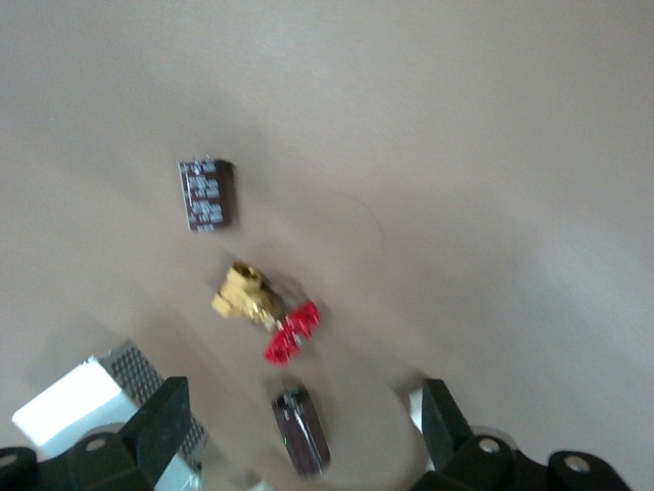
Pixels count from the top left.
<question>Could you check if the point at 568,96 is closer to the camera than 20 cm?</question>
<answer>No.</answer>
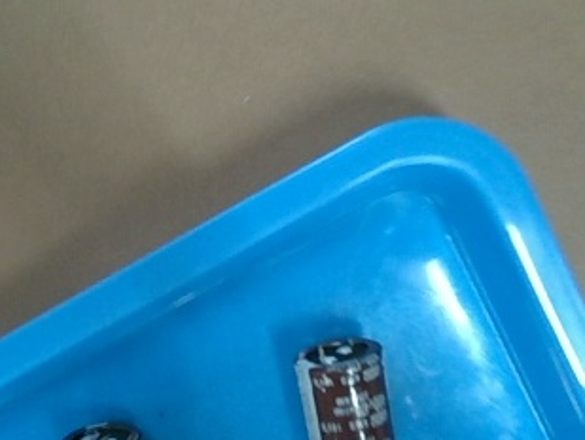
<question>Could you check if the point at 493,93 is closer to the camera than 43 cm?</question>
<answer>Yes.</answer>
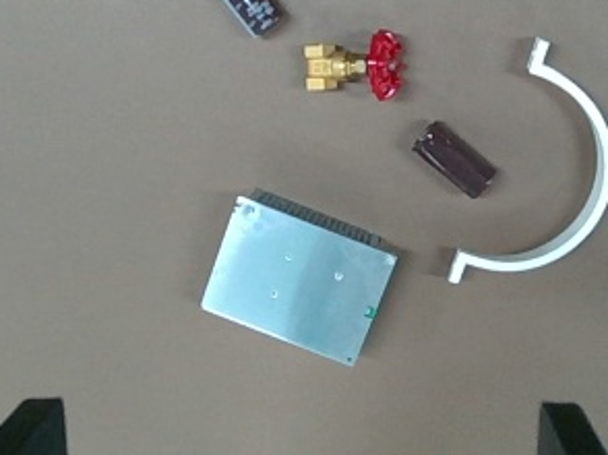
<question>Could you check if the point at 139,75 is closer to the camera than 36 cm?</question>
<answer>No.</answer>
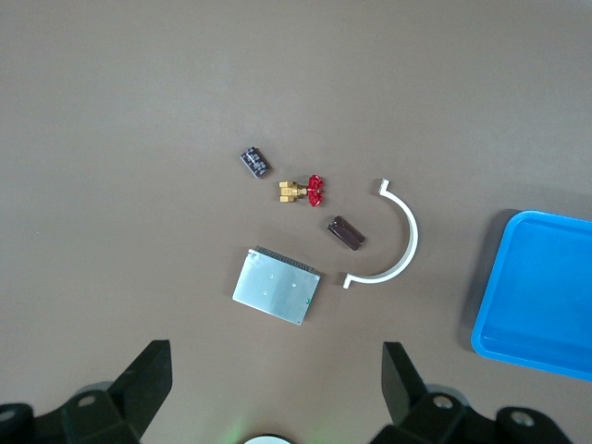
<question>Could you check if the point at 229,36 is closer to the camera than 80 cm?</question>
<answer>Yes.</answer>
